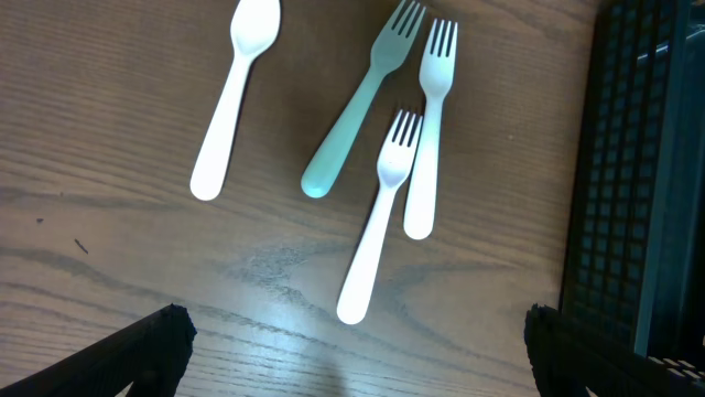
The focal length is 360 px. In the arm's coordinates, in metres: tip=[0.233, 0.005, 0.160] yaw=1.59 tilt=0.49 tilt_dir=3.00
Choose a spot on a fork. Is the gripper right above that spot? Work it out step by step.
Fork: pixel (394, 161)
Spot straight below the gripper: (333, 249)
Error right in the picture ≈ 0.043 m
Error up in the picture ≈ 0.066 m
Picture right, in the arm's axes = (cos(yaw), sin(yaw)) = (cos(1.59), sin(1.59)) = (-0.019, 1.000)
Picture up, in the arm's axes = (-sin(yaw), cos(yaw)) = (-1.000, -0.019)
Move = error right · picture right + error up · picture up = 0.043 · (-0.019, 1.000) + 0.066 · (-1.000, -0.019) = (-0.067, 0.042) m
Target = tip + move = (0.233, 0.005) + (-0.067, 0.042) = (0.166, 0.047) m
Length of the move = √((-0.067)² + 0.042²) = 0.079 m
Lined up (within 0.02 m)? 0.079 ≥ 0.02, so no
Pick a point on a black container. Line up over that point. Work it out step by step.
Black container: pixel (632, 296)
Spot straight below the gripper: (333, 249)
Error right in the picture ≈ 0.173 m
Error up in the picture ≈ -0.017 m
Picture right, in the arm's axes = (cos(yaw), sin(yaw)) = (cos(1.59), sin(1.59)) = (-0.019, 1.000)
Picture up, in the arm's axes = (-sin(yaw), cos(yaw)) = (-1.000, -0.019)
Move = error right · picture right + error up · picture up = 0.173 · (-0.019, 1.000) + (-0.017) · (-1.000, -0.019) = (0.014, 0.173) m
Target = tip + move = (0.233, 0.005) + (0.014, 0.173) = (0.247, 0.178) m
Length of the move = √(0.014² + 0.173²) = 0.174 m
Lined up before the move (within 0.02 m)? 0.174 ≥ 0.02, so no
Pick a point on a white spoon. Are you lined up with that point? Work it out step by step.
White spoon: pixel (250, 45)
Spot straight below the gripper: (333, 249)
Error right in the picture ≈ -0.063 m
Error up in the picture ≈ 0.147 m
Picture right, in the arm's axes = (cos(yaw), sin(yaw)) = (cos(1.59), sin(1.59)) = (-0.019, 1.000)
Picture up, in the arm's axes = (-sin(yaw), cos(yaw)) = (-1.000, -0.019)
Move = error right · picture right + error up · picture up = -0.063 · (-0.019, 1.000) + 0.147 · (-1.000, -0.019) = (-0.146, -0.066) m
Target = tip + move = (0.233, 0.005) + (-0.146, -0.066) = (0.087, -0.061) m
Length of the move = √((-0.146)² + (-0.066)²) = 0.160 m
Lined up (within 0.02 m)? 0.160 ≥ 0.02, so no
